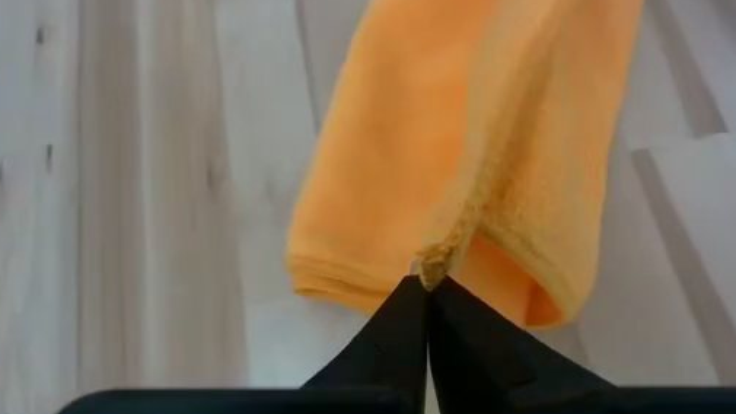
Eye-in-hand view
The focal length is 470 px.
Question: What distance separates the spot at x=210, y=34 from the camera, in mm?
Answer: 253 millimetres

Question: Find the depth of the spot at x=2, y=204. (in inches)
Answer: 9.4 inches

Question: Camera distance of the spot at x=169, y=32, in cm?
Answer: 25.8 centimetres

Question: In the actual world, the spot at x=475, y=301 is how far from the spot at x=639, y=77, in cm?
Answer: 18.0 centimetres

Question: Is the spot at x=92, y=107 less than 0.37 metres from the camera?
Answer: yes

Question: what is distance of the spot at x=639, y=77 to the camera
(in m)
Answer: 0.213 metres

